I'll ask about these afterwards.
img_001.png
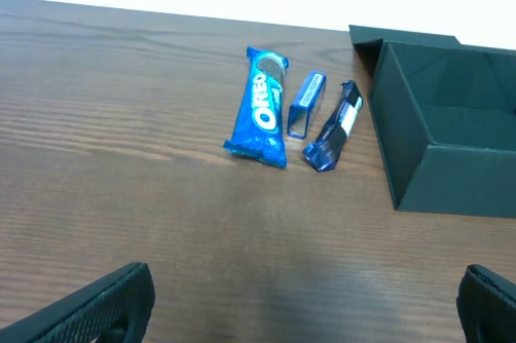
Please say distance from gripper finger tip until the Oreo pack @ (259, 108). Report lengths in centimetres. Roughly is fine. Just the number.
25
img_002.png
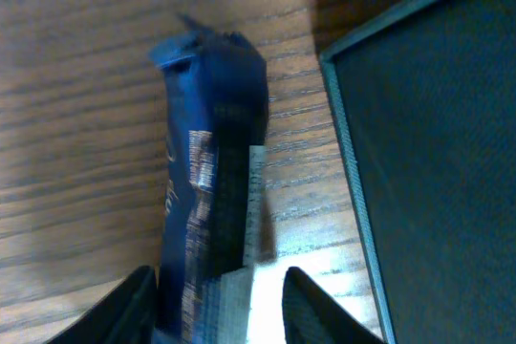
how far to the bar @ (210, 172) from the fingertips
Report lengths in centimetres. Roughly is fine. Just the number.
4
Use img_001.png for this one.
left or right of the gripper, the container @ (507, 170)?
right
